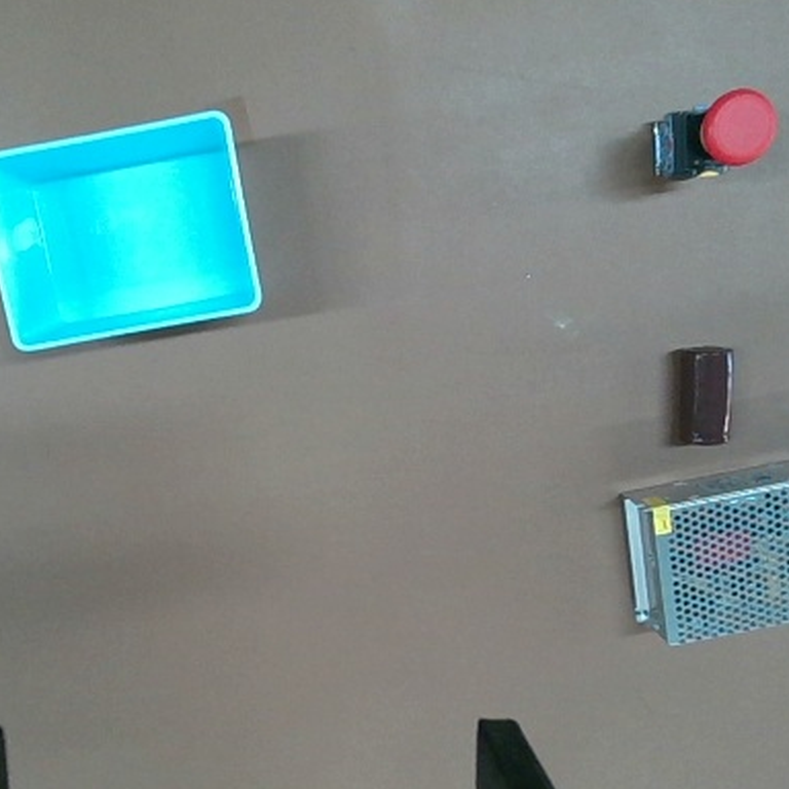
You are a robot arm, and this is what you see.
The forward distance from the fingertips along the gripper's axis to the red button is 278 millimetres.
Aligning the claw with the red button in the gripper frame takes 247 millimetres right and 206 millimetres up.
